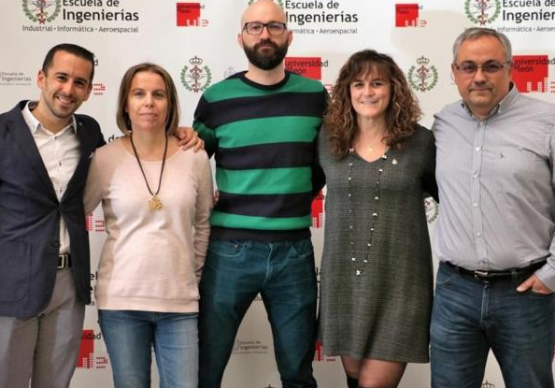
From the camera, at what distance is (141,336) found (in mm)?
1999

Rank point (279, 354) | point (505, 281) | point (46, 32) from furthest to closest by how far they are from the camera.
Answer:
point (46, 32) → point (279, 354) → point (505, 281)

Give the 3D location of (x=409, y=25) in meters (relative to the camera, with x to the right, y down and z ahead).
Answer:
(0.63, -0.80, 2.86)

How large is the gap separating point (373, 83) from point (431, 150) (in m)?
0.30

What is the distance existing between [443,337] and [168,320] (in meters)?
0.90

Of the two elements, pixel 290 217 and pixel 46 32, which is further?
pixel 46 32

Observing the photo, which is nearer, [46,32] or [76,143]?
[76,143]

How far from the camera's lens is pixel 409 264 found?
77.2 inches

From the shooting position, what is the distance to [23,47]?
2.81 metres

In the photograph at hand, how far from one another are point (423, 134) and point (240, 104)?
651mm

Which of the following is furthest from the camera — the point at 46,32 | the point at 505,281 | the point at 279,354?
the point at 46,32

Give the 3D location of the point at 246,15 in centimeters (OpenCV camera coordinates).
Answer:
(-11, -65, 220)

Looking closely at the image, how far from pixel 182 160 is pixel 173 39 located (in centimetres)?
100

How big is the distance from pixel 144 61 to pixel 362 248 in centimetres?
150

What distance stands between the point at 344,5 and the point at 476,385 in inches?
70.0

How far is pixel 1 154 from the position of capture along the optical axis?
187 cm

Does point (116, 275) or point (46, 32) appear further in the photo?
point (46, 32)

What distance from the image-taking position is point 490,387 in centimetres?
298

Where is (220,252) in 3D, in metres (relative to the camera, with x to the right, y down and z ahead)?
(-0.20, 0.21, 2.13)

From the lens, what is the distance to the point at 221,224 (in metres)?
2.15

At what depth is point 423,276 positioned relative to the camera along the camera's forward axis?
2.00m

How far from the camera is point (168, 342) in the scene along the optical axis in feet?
6.65

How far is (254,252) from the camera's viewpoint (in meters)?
2.09
